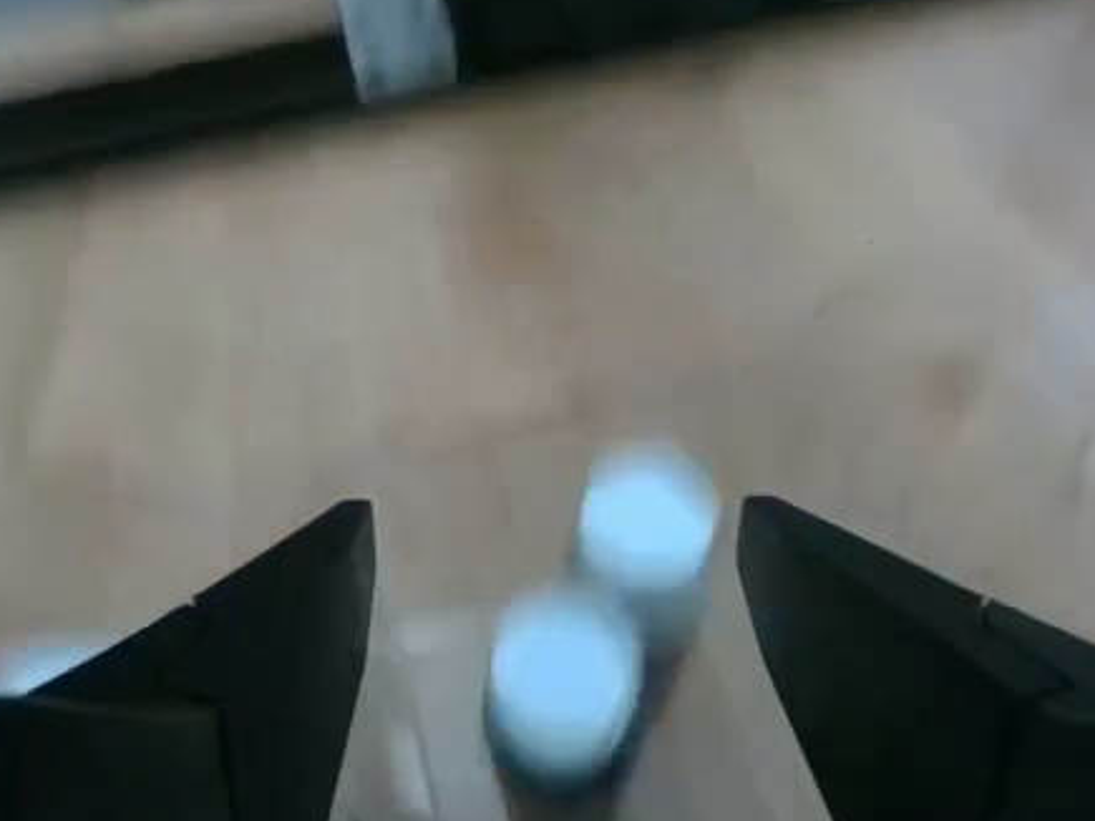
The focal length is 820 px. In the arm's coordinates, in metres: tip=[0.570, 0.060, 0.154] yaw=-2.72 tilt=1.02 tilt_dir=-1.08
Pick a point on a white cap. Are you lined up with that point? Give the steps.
White cap: at (567, 653)
Where the gripper would land if it went straight down: (565, 666)
Gap right in the picture ≈ 0.001 m
Gap up in the picture ≈ 0.002 m
Picture right, in the arm's axes = (cos(yaw), sin(yaw)) = (cos(-2.72), sin(-2.72)) = (-0.912, -0.409)
Picture up, in the arm's axes = (-sin(yaw), cos(yaw)) = (0.409, -0.912)
Move = gap right * picture right + gap up * picture up = 0.001 * (-0.912, -0.409) + 0.002 * (0.409, -0.912) = (0.000, -0.002) m
Goal = tip + move = (0.570, 0.060) + (0.000, -0.002) = (0.570, 0.058) m
Distance to move = sqrt(0.000^2 + (-0.002)^2) = 0.002 m
Lined up (within 0.02 m)? 0.002 < 0.02, so yes
